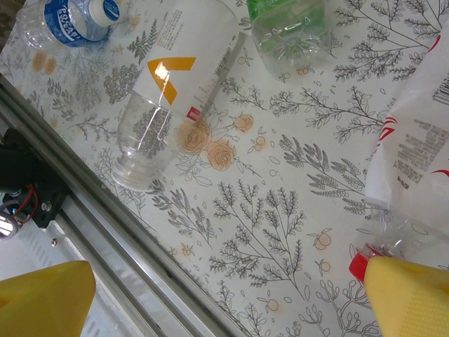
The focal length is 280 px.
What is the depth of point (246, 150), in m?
0.257
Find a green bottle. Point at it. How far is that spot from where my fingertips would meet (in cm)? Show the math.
Where the fingertips would meet: pixel (230, 272), depth ≈ 9.3 cm
Green bottle: pixel (290, 29), depth ≈ 19.9 cm
Forward = object depth - fingertip depth = 19.9 - 9.3 = 10.6 cm
Right of the fingertips ≈ 4.6 cm
Down from the fingertips ≈ -13.7 cm
Total distance = sqrt(forward^2 + right^2 + down^2) = sqrt(10.6^2 + 4.6^2 + (-13.7)^2) = 17.9 cm
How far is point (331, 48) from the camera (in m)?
0.235
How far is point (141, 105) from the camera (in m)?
0.241
